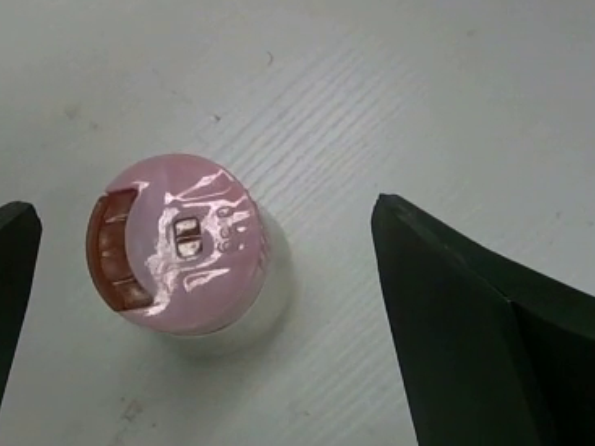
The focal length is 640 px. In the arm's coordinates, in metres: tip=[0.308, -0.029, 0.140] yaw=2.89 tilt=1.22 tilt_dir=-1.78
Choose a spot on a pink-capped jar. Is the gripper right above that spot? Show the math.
Pink-capped jar: pixel (184, 253)
Where the gripper would land: (213, 225)
Gap right in the picture: about -0.008 m
Gap up in the picture: about -0.006 m
Picture right, in the arm's axes = (cos(yaw), sin(yaw)) = (cos(2.89), sin(2.89)) = (-0.969, 0.249)
Picture up, in the arm's axes = (-sin(yaw), cos(yaw)) = (-0.249, -0.969)
Move = gap right * picture right + gap up * picture up = -0.008 * (-0.969, 0.249) + (-0.006) * (-0.249, -0.969) = (0.009, 0.004) m
New position = tip + move = (0.308, -0.029) + (0.009, 0.004) = (0.317, -0.025) m
Length of the move = sqrt(0.009^2 + 0.004^2) = 0.010 m
Lined up (within 0.02 m)? 0.010 < 0.02, so yes
